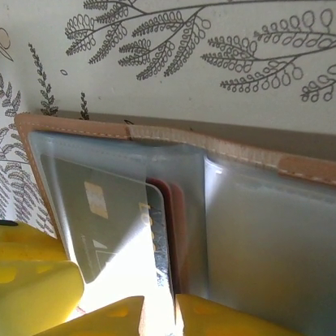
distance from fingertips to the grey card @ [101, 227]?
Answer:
About 33 mm
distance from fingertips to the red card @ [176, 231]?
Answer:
About 26 mm
